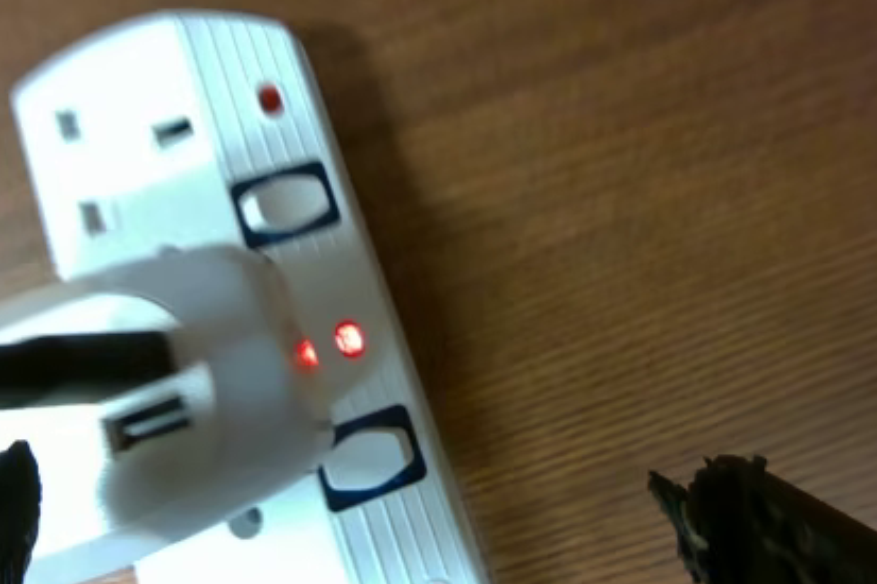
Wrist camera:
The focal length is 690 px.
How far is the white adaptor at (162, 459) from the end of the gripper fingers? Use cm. Approximately 3.5 centimeters.
